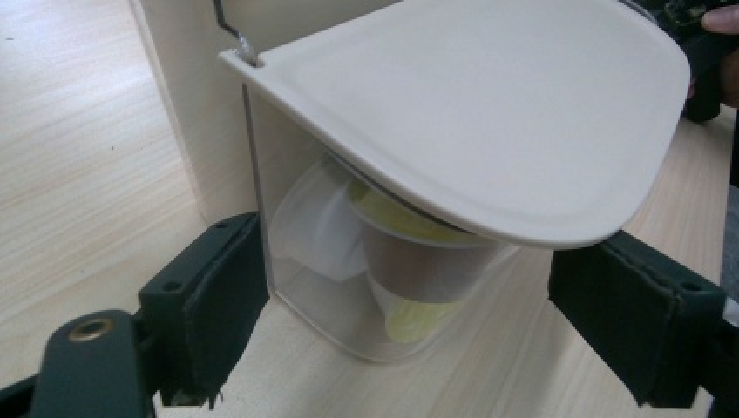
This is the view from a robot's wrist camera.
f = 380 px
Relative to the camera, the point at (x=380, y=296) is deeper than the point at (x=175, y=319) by 9.5 centimetres.
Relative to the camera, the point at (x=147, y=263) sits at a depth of 18.0 centimetres.
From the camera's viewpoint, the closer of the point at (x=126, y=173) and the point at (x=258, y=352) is the point at (x=258, y=352).
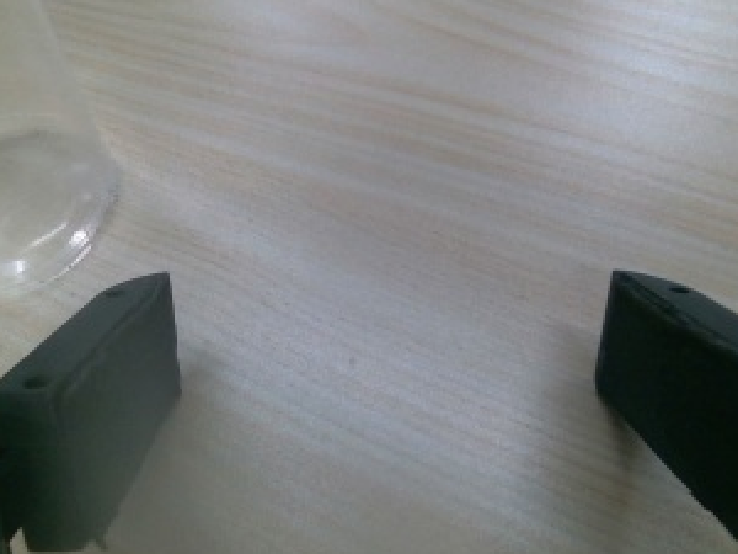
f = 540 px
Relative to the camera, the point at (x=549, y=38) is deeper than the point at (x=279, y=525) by 6.0 centimetres.
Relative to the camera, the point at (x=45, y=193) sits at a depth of 12.9 centimetres.
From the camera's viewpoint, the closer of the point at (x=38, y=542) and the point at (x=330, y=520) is the point at (x=38, y=542).
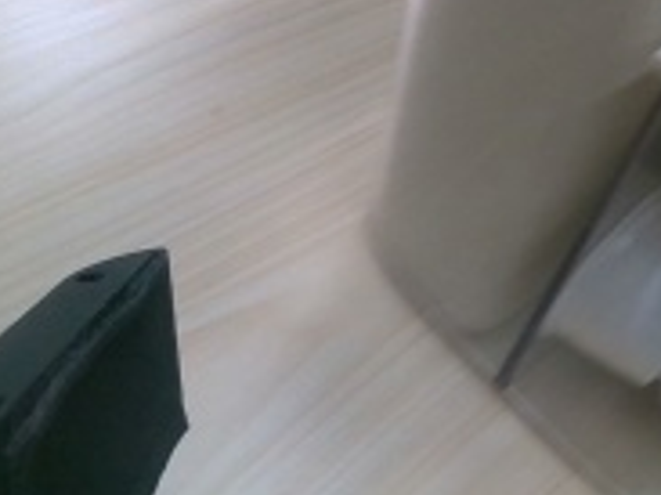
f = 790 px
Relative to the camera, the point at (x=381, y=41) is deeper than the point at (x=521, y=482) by 10.4 centimetres.
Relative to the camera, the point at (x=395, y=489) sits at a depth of 20.2 centimetres.
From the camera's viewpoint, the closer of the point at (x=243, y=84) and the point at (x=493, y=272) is the point at (x=493, y=272).
